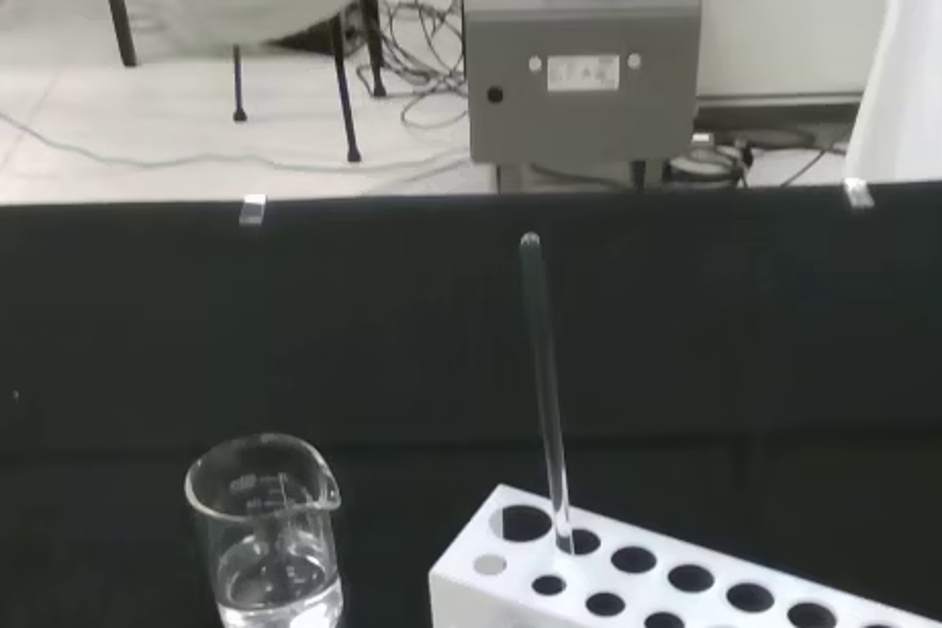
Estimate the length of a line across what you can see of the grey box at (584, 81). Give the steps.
Physical span: about 43.5 cm
Edges: (468, 81), (695, 81)
Apparent span = 695 - 468 = 227 px
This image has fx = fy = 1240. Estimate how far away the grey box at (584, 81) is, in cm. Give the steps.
Distance from the camera = focal length * physical span / apparent span = 1240 * 43.5 / 227 = 237.6 cm
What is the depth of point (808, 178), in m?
2.607
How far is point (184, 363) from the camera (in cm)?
85.7
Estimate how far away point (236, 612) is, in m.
0.637
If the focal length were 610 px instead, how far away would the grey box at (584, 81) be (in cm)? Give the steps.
Distance from the camera = focal length * physical span / apparent span = 610 * 43.5 / 227 = 116.9 cm
